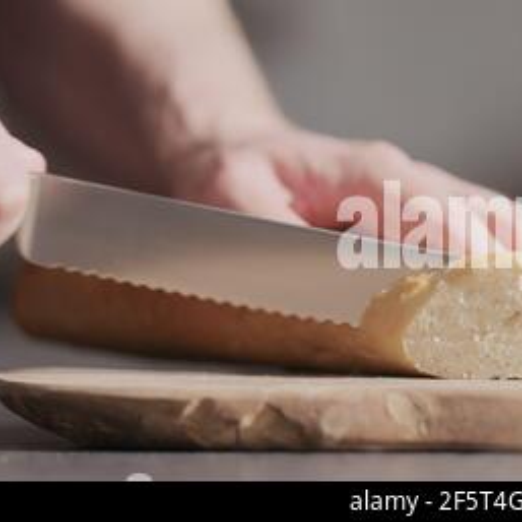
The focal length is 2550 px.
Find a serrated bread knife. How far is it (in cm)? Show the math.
Pixel: (202, 252)
Endpoints: (27, 216), (445, 256)
Span in the image = √((445 − 27)² + (256 − 216)²) = 420 px
Real span ≈ 14.2 cm
Distance from the camera = focal length × real span ÷ span in the image = 2550 × 14.2 ÷ 420 = 86.2 cm
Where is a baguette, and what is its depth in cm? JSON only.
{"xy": [393, 323], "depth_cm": 82.3}
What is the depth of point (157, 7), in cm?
104.9
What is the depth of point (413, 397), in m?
0.762
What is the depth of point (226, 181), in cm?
95.9
